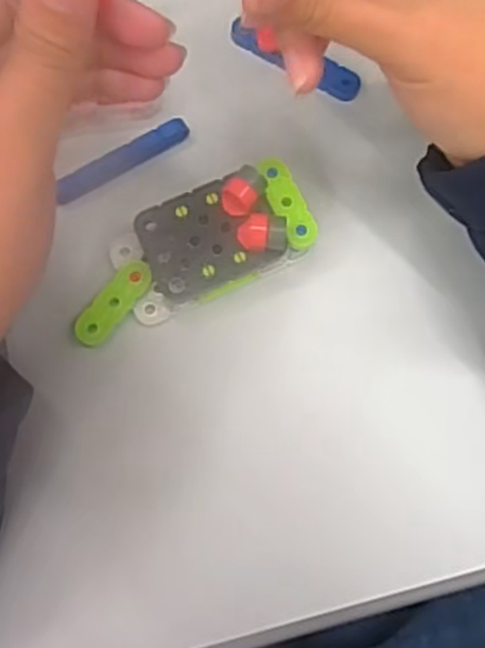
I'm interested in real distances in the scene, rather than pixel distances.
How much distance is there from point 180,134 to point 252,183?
0.172ft

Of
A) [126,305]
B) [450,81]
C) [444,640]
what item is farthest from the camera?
[444,640]

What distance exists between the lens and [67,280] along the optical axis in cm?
29.3

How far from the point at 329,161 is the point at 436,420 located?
0.112 meters

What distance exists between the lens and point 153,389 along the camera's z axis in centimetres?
29.1

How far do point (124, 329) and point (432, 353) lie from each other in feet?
0.397

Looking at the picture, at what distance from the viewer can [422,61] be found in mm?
201

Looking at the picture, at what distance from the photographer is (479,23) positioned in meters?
0.194

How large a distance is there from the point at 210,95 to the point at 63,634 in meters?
0.216

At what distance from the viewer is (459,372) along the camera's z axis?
0.295 metres

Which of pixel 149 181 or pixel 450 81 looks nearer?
pixel 450 81

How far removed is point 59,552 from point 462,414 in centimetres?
15.9

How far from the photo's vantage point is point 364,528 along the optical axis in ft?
0.942

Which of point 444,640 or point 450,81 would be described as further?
point 444,640

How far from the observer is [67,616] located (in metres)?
0.276

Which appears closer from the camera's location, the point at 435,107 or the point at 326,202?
the point at 435,107

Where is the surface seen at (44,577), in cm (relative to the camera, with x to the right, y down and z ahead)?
(-7.1, 8.9, 27.7)

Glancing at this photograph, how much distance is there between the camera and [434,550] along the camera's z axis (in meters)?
0.287

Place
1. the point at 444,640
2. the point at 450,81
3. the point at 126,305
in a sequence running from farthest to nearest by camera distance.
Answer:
the point at 444,640
the point at 126,305
the point at 450,81

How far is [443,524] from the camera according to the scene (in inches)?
11.40

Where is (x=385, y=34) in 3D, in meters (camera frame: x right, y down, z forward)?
(0.040, -0.081, 0.199)

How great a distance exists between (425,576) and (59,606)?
0.132m

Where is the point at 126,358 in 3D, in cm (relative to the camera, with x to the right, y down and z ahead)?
(-4.5, 1.2, 29.0)
